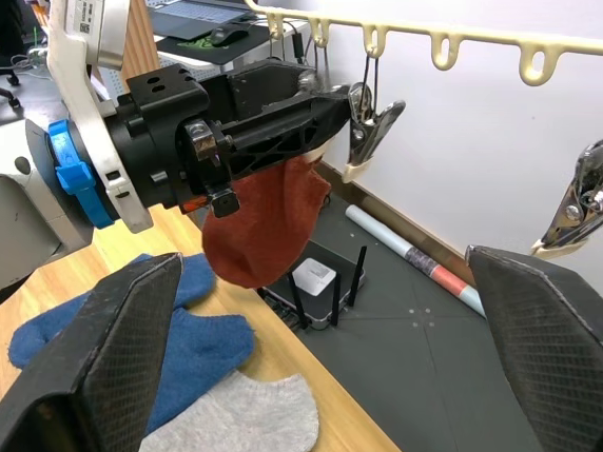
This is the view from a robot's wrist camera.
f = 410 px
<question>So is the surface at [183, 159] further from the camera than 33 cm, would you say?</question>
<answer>No</answer>
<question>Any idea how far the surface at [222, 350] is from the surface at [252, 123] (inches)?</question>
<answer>About 8.3 in</answer>
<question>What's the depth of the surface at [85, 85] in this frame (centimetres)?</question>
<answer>About 15.5 cm</answer>
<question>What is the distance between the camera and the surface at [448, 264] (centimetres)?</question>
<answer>About 118.4 cm</answer>
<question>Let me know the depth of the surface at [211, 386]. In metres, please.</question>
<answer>About 0.308 m</answer>
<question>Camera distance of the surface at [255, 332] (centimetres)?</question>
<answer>About 35.3 cm</answer>
